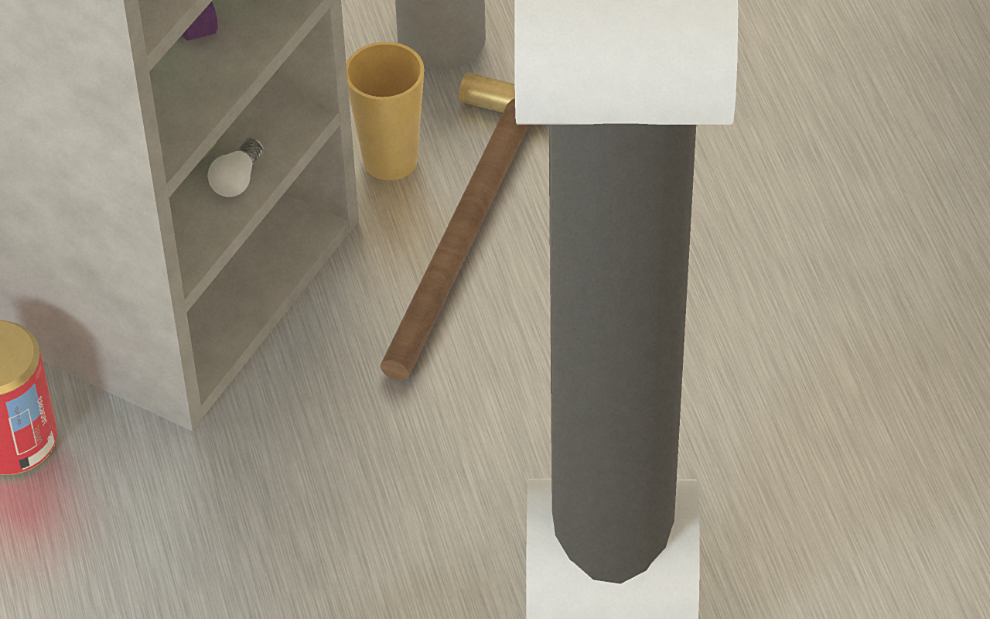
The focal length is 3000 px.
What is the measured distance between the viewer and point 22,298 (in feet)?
7.785

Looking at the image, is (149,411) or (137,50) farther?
(149,411)

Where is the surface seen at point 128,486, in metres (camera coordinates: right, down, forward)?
(-0.286, 0.138, 2.350)

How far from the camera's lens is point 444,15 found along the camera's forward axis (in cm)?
257.6

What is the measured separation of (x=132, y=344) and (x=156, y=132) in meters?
0.260

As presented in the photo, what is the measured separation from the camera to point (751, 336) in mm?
2433

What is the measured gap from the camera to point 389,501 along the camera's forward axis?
7.664 feet

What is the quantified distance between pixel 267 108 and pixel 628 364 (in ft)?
2.146

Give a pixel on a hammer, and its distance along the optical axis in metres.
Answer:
[459, 224], 2.481 metres

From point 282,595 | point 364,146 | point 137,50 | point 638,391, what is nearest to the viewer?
point 638,391

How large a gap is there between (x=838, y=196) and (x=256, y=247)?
1.609ft

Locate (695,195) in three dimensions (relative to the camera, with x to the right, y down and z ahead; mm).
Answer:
(169, -96, 2530)

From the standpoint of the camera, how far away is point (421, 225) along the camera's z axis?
8.249ft

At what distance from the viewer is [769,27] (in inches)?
104.44

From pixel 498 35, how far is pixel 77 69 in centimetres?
63.2

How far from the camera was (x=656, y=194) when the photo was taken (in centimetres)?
170.3

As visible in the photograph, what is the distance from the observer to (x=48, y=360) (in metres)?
2.424

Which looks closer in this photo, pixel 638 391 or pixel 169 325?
pixel 638 391
